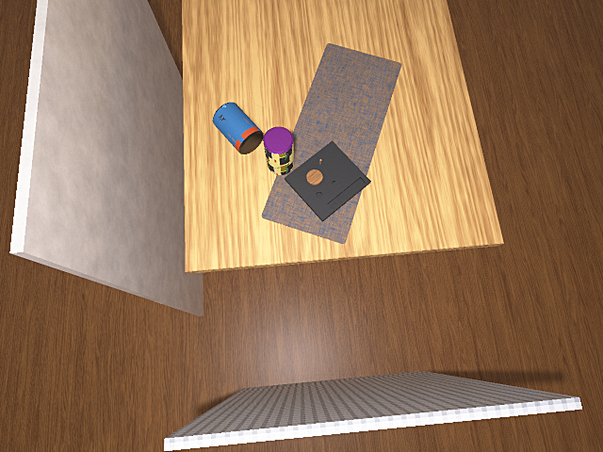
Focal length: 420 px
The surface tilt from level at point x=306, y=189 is 1°.
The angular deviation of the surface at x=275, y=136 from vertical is 90°.
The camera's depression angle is 73°.
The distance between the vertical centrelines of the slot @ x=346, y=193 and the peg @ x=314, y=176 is 3 inches.
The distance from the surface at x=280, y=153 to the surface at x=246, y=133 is 5 inches.
